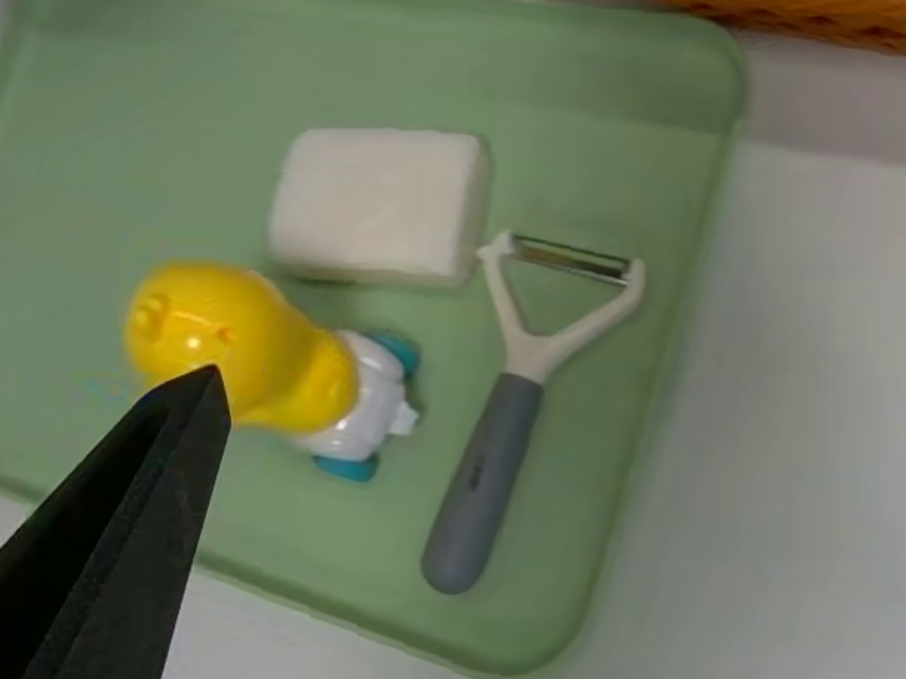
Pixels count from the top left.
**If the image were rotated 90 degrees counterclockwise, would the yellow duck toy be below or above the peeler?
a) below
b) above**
a

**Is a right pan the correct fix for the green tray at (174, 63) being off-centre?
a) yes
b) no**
b

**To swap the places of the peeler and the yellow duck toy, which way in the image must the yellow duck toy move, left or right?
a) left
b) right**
b

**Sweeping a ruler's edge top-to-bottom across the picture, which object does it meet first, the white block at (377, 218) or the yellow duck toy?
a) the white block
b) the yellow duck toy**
a

